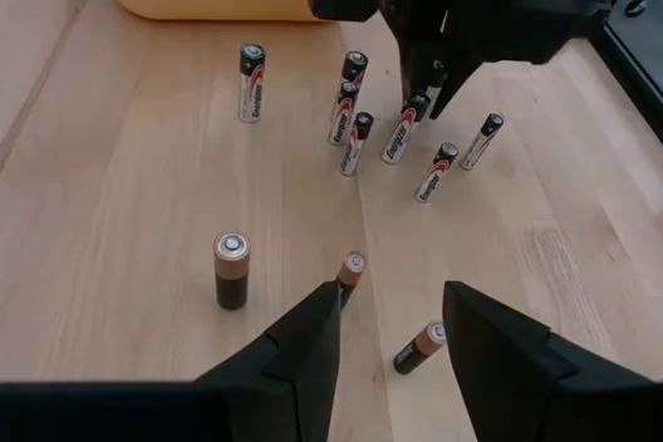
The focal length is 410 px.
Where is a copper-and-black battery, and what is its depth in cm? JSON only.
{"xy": [230, 246], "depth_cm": 15.3}
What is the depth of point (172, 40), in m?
0.286
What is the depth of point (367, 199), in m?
0.247
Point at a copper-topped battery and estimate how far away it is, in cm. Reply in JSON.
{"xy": [353, 268], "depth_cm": 16.8}
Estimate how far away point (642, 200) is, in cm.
31.3
